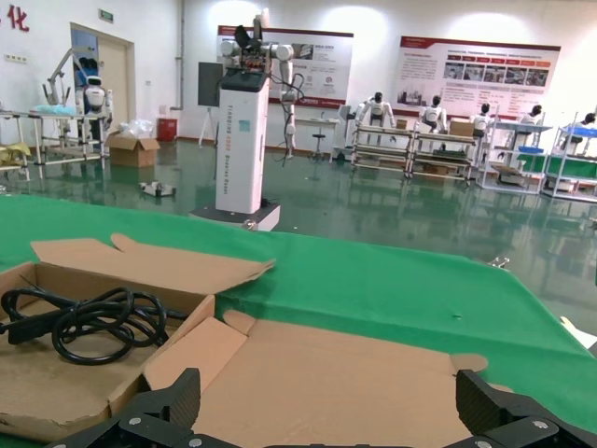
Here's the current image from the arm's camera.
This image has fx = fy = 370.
Who is nearer to the camera, the lid @ (354, 374) or the spot at pixel (173, 15)?
=> The lid @ (354, 374).
Estimate how far from the lens the spot at pixel (425, 199) is.
=> 4.73 m.
If you measured from the camera, would the spot at pixel (195, 65) or the spot at pixel (402, 331) be closer?
=> The spot at pixel (402, 331).
Please estimate how far the spot at pixel (442, 77) lies from the lid @ (354, 374).
=> 6.63 m.
